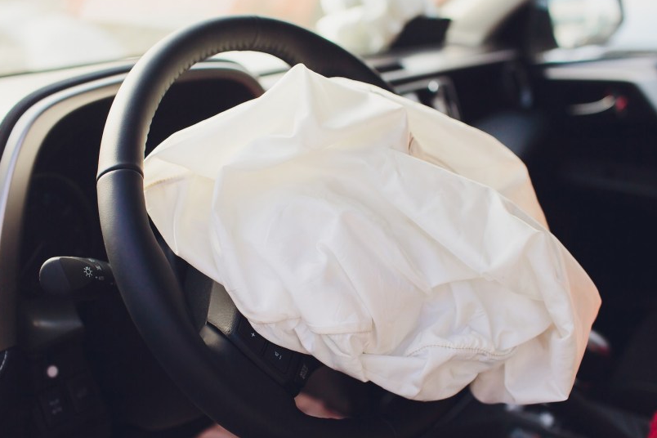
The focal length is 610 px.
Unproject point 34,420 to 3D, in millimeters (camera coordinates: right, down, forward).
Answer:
(-349, 239, 727)

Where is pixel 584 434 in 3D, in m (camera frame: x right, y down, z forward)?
(0.42, 0.35, 0.99)

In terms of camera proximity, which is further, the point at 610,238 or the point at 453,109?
the point at 610,238

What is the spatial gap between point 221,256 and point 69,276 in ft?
0.46

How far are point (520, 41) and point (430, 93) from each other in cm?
71

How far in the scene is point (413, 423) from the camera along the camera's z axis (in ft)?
1.93

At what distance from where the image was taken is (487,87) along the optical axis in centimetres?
180

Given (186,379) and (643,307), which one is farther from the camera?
(643,307)

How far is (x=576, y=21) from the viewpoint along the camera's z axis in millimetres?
1941

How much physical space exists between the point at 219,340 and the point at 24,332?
0.28m

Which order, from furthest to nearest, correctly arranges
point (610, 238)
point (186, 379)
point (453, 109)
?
point (610, 238), point (453, 109), point (186, 379)

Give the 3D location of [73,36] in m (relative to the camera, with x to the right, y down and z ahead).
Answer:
(-0.47, -0.34, 1.14)

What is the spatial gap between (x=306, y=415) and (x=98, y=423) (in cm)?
39

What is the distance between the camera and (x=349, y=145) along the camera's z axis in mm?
573

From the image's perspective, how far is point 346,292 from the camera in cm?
51

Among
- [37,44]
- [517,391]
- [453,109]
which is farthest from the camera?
[453,109]

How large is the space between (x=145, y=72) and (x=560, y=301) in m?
0.43

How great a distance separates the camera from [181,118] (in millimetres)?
924

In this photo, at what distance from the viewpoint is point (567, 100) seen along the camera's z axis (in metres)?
1.84

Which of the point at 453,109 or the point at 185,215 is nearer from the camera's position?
the point at 185,215

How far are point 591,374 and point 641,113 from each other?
0.87 meters

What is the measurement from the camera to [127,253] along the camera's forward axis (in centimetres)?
48

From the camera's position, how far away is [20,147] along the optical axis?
70 cm
